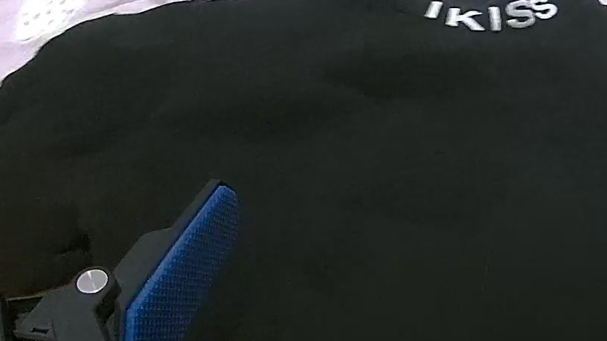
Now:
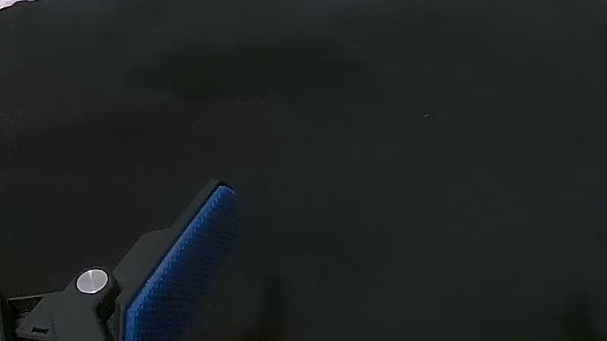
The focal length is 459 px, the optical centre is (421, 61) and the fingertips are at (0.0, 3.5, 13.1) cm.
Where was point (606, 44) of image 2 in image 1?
out of view
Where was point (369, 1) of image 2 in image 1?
[495, 41]
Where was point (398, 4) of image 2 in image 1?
[516, 46]
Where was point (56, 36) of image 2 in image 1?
[250, 33]
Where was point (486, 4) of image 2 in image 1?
[576, 52]
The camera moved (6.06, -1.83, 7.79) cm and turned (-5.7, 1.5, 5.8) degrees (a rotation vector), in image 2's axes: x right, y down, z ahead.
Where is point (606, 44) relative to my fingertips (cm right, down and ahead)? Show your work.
Same point in image 1: out of view, so can't triangulate
Depth: about 19.4 cm
Right of the camera: about 8.3 cm
Down from the camera: about -0.8 cm
From the fingertips = (right, down, depth) - fingertips = (8.3, -0.8, 19.4) - (0.0, 3.5, 13.1) = (8.3, -4.3, 6.3) cm
Between the fingers? no
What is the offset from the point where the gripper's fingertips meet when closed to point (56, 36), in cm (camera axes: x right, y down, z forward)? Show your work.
Same point in image 1: (250, 33)
Lens distortion: too large to triangulate
Depth: about 16.2 cm
Right of the camera: about -16.9 cm
Down from the camera: about -1.2 cm
From the fingertips = (right, down, depth) - fingertips = (-16.9, -1.2, 16.2) - (0.0, 3.5, 13.1) = (-16.9, -4.7, 3.1) cm
Between the fingers? no
